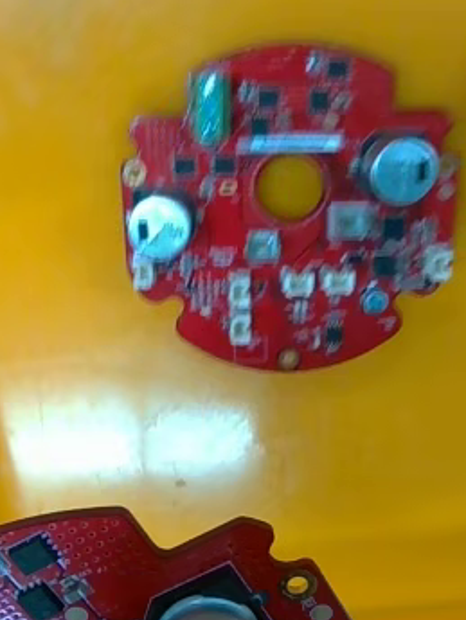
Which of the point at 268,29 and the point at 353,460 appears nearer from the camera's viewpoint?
the point at 268,29

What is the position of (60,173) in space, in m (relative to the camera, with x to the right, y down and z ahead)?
(-0.049, -0.038, 0.200)

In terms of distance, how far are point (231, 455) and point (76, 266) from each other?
86mm

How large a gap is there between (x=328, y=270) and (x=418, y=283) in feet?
0.09

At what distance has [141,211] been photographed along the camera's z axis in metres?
0.18

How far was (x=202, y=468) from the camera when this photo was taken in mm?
248

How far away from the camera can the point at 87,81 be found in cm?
18.8

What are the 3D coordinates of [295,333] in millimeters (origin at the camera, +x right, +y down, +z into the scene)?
(18, 7, 207)

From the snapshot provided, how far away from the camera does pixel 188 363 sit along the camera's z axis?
0.748 feet

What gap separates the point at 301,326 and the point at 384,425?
57mm

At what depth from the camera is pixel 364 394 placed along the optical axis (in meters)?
0.23

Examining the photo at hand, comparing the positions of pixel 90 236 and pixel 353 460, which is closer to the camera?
pixel 90 236

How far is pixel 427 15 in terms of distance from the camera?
18.2cm

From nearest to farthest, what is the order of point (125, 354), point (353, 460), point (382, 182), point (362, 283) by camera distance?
1. point (382, 182)
2. point (362, 283)
3. point (125, 354)
4. point (353, 460)

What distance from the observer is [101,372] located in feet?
0.76

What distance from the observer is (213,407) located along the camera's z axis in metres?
0.24
